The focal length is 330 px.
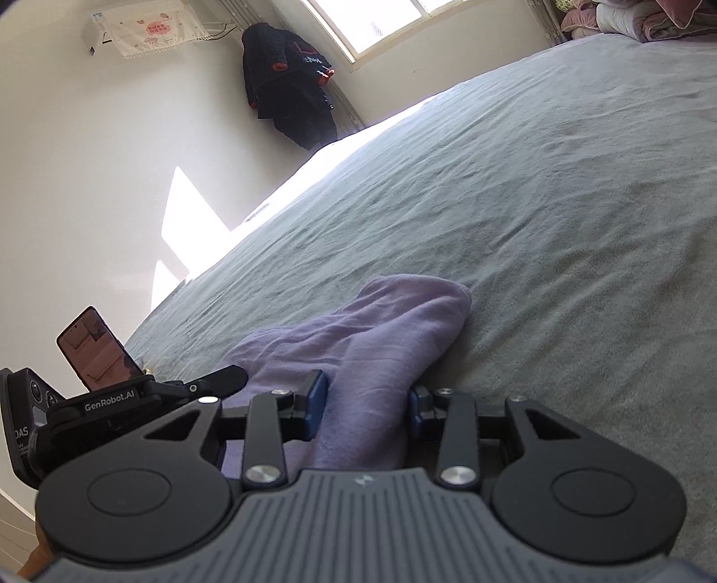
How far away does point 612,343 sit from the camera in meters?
0.10

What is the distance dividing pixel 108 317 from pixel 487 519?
5.672 ft

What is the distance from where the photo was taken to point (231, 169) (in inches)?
76.52

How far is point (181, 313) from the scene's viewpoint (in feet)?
2.16

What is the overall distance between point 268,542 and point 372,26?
2.89 m

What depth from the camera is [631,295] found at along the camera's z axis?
106 millimetres

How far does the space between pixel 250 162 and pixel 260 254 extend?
180.3 cm

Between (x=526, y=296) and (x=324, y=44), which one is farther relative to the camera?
(x=324, y=44)

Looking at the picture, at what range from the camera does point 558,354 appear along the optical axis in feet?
0.37

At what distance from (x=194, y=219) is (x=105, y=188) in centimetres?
57.0

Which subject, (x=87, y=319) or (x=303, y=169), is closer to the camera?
(x=87, y=319)

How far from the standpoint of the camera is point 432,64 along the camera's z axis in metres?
1.95

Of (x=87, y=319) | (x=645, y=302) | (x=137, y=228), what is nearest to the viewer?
(x=645, y=302)

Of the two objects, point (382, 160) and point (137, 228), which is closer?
point (382, 160)

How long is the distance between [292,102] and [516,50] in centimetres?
164.1

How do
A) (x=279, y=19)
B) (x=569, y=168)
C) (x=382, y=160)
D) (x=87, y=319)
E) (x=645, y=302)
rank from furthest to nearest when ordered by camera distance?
(x=279, y=19) → (x=382, y=160) → (x=87, y=319) → (x=569, y=168) → (x=645, y=302)

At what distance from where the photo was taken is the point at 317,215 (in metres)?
0.54

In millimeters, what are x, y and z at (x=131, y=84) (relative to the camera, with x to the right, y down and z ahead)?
(-1419, -1315, 1372)

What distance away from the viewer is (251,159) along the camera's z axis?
207.8cm

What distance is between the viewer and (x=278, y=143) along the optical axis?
2.26 metres

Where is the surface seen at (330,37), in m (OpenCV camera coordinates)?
(-0.241, -2.036, 2.032)

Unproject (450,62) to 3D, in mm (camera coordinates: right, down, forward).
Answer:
(642, -1683, 1893)

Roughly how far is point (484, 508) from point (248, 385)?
168mm
